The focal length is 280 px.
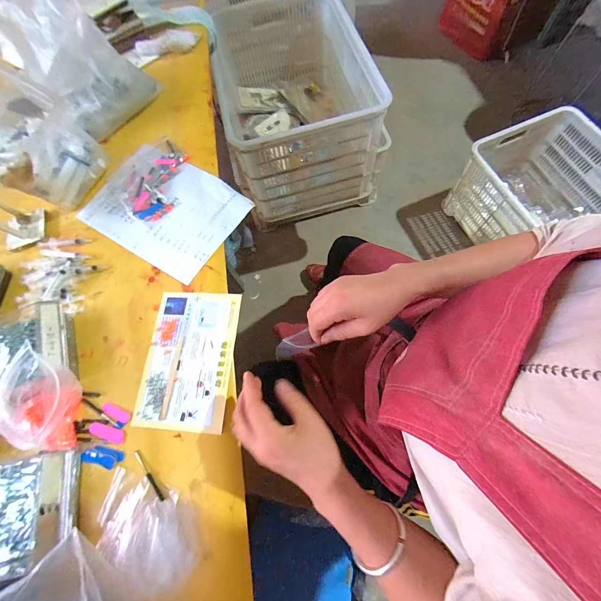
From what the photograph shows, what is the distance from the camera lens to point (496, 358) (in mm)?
231

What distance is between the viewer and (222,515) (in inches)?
14.21

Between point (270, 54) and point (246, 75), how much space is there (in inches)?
5.52

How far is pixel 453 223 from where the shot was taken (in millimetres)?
1217

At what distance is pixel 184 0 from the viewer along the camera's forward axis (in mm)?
778

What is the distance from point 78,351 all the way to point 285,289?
835 mm

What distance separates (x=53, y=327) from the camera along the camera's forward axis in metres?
0.41

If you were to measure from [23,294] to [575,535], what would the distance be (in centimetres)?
71.6

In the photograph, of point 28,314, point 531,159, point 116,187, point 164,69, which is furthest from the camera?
point 531,159

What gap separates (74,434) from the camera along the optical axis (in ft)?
1.32

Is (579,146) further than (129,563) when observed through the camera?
Yes

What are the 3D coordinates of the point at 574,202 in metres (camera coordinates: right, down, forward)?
(1.078, -0.387, 1.091)

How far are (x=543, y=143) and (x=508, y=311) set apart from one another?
1.36 m

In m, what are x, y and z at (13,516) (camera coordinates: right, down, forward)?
(-0.377, 0.284, 0.364)

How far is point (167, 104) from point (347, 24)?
22.12 inches

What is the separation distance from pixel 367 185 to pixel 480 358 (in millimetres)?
808

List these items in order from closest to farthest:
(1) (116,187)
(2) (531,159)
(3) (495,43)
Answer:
(1) (116,187), (2) (531,159), (3) (495,43)

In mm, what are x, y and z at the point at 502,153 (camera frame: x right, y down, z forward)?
(868, -630, 1188)

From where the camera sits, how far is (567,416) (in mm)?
172

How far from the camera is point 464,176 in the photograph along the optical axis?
1.06 m

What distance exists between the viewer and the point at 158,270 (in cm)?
48.4

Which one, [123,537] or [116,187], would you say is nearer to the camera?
[123,537]

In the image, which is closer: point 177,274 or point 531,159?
point 177,274
